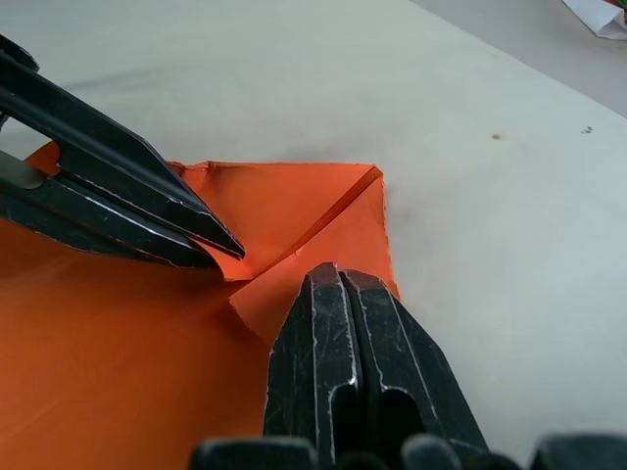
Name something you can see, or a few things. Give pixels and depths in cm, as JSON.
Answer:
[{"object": "point", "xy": [294, 211], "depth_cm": 12.4}]

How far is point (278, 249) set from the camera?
116 mm

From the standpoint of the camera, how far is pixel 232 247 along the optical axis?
0.114 meters

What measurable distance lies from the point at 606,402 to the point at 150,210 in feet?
0.419

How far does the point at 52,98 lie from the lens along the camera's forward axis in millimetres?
88

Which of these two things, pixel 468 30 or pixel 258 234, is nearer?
pixel 258 234

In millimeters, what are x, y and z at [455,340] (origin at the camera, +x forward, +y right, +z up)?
(106, 39, -29)

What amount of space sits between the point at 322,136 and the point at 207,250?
75mm

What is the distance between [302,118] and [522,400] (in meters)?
0.131

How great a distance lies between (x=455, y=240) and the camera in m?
0.128

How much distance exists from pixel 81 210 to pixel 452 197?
0.118 m

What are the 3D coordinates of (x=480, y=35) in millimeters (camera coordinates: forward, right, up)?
(221, 97, 117)

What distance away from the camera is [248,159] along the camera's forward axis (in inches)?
5.93

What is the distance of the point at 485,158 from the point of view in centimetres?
15.3

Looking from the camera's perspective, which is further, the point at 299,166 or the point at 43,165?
the point at 299,166

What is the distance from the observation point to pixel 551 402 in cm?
9.7

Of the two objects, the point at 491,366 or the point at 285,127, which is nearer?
the point at 491,366

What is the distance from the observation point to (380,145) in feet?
0.517
